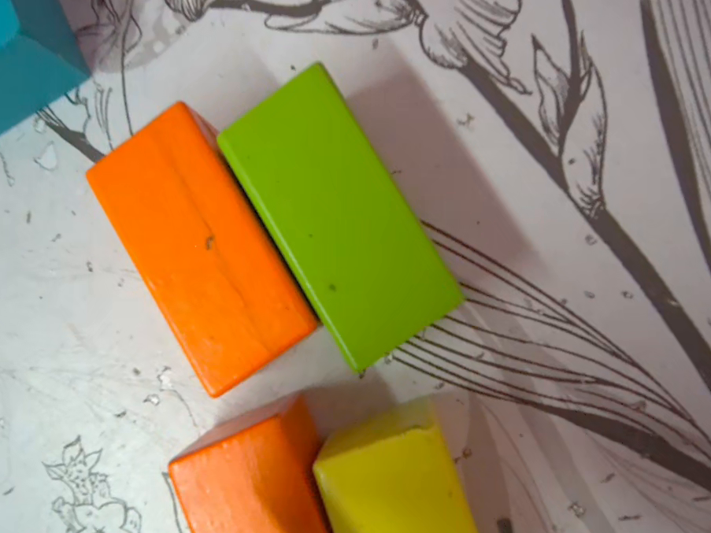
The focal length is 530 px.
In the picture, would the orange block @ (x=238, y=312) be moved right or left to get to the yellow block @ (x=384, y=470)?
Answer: right
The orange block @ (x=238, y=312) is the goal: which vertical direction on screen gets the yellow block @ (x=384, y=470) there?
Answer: up
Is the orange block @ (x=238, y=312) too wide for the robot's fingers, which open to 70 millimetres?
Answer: no
